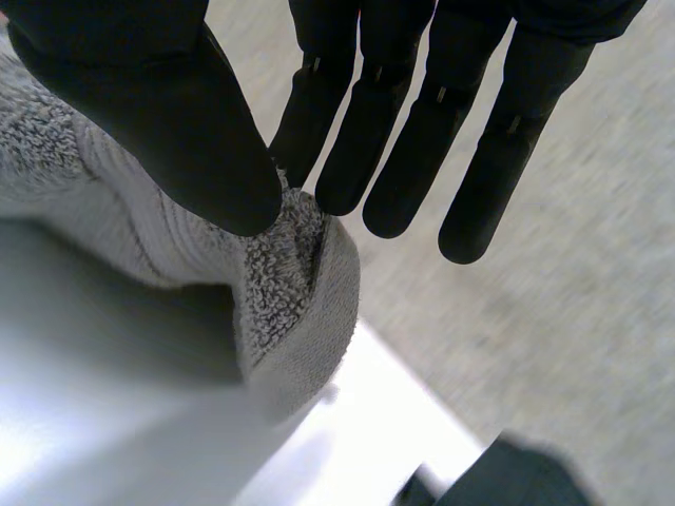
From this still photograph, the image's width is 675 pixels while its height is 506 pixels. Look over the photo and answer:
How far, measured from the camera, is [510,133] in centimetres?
11.6

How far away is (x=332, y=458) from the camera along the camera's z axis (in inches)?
12.23

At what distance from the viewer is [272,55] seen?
0.693 meters

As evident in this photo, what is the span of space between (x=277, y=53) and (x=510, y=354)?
58.9 centimetres

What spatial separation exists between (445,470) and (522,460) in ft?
0.471

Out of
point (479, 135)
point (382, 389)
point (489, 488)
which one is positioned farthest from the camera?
point (479, 135)

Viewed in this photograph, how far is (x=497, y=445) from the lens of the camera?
1.034 feet

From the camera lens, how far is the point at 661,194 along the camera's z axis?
0.501 meters

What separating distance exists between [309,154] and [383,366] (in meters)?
0.454

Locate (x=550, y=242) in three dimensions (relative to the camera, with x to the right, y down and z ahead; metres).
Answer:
(0.284, -0.009, 0.543)

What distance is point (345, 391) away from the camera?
40.8 centimetres

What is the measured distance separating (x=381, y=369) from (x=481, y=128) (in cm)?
35.6

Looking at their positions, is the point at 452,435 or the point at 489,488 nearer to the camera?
the point at 489,488

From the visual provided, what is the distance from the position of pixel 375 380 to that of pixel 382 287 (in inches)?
6.52

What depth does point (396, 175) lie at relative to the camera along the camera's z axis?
130 mm

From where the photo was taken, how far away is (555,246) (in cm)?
54.0

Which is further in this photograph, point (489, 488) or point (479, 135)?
point (479, 135)

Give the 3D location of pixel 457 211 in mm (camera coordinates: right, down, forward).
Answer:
(36, -11, 123)

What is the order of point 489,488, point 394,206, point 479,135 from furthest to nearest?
1. point 479,135
2. point 489,488
3. point 394,206

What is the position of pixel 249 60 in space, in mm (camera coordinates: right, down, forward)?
(-145, -324, 708)

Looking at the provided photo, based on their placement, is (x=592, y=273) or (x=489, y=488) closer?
(x=489, y=488)

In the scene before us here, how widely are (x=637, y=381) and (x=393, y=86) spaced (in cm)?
55.7

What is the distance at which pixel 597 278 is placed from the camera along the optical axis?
522 mm
